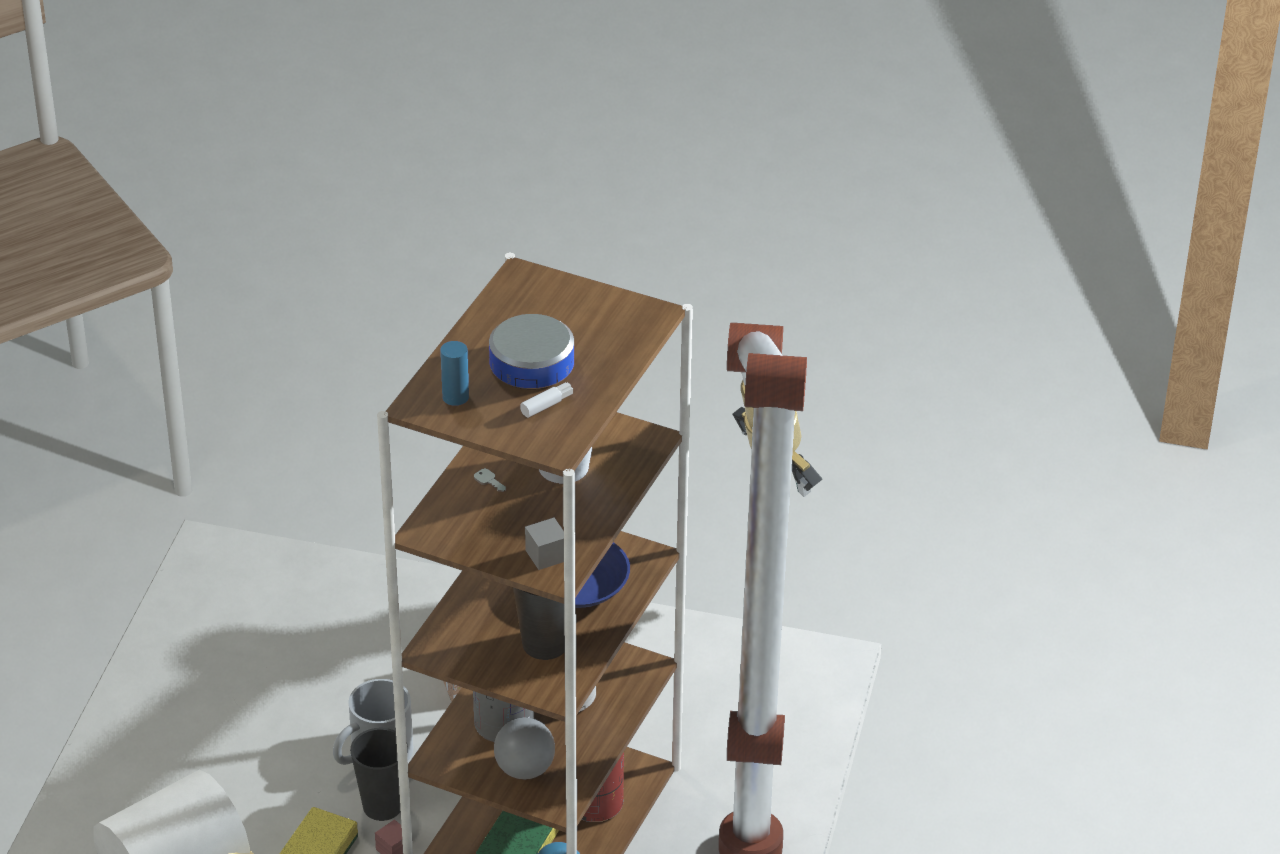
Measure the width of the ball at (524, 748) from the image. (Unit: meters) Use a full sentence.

To grasp the ball at (524, 748), the gripper must open about 0.06 meters.

